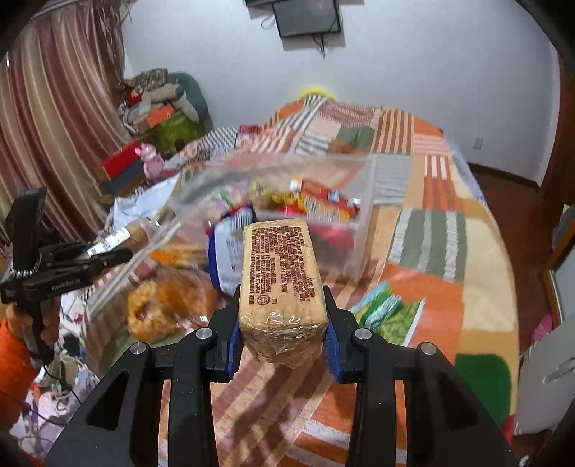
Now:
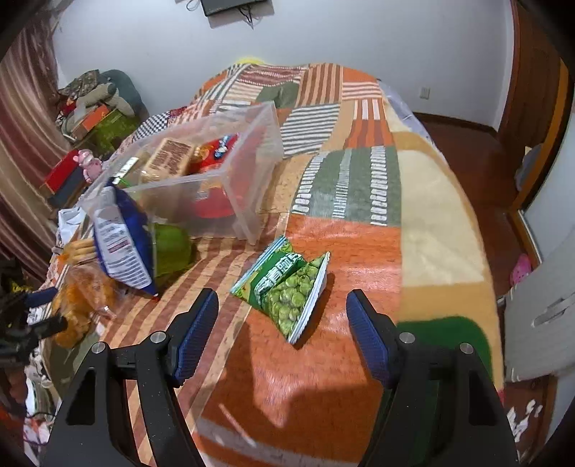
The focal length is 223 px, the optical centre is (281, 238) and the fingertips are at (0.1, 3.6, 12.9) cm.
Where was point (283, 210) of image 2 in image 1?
[380, 257]
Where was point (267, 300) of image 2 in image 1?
[379, 329]
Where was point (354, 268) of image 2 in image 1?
[432, 312]
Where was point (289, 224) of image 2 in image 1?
[385, 270]
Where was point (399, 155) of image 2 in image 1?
[467, 223]
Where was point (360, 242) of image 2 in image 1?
[436, 292]
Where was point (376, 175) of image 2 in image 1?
[450, 238]
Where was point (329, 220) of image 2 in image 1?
[415, 271]
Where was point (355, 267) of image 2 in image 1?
[432, 311]
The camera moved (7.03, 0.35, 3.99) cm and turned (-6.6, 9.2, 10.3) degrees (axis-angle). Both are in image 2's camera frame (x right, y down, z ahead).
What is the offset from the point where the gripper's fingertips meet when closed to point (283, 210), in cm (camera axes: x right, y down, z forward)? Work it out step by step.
Same point in image 1: (380, 257)
Lens distortion: too large to triangulate
Depth ≈ 20.5 cm
Right of the camera = (x - centre x) × depth / focal length = (283 - 281) × 20.5 / 223 = 0.2 cm
Down from the camera = (y - centre y) × depth / focal length = (210 - 238) × 20.5 / 223 = -2.6 cm
From the fingertips = (right, down, depth) - fingertips = (0.2, -2.6, 20.5) - (0.1, 3.6, 12.9) = (0.1, -6.2, 7.6) cm
Between the fingers? no
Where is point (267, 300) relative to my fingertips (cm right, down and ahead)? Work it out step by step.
Same point in image 1: (379, 329)
Lens distortion: too large to triangulate
Depth ≈ 13.1 cm
Right of the camera ≈ -0.8 cm
Down from the camera ≈ 3.8 cm
From the fingertips = (right, down, depth) - fingertips = (-0.8, 3.8, 13.1) - (0.1, 3.6, 12.9) = (-0.9, 0.2, 0.2) cm
Between the fingers? yes
